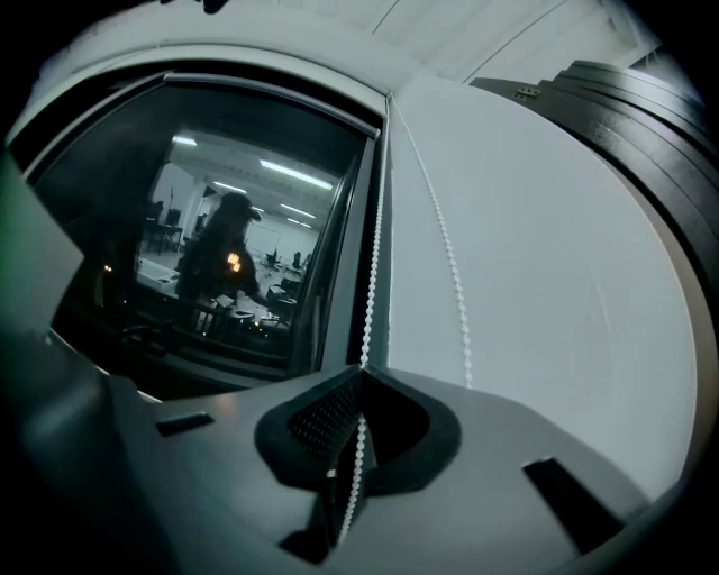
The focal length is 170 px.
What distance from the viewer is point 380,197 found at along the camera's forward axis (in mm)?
296

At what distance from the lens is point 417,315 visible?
18.1 centimetres

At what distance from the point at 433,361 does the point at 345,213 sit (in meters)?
0.251

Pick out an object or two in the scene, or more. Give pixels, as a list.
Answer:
- bead chain (372, 270)

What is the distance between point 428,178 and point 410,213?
6.7cm

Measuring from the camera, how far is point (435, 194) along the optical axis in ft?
0.689

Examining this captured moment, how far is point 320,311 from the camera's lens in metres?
0.204

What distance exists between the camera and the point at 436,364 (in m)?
0.147

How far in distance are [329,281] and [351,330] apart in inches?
2.74

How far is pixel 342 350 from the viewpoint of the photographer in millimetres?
191

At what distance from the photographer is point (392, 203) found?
0.299 m

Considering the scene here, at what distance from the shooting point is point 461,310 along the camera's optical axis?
141mm

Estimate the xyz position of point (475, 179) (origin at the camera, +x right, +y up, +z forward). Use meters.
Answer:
(0.128, 0.118, 0.150)

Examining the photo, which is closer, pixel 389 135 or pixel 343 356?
pixel 343 356

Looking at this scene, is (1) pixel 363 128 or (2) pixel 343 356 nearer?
(2) pixel 343 356

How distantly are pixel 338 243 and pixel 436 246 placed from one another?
13.7 centimetres

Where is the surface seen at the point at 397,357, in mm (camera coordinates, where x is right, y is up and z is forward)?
(41, -83, 182)
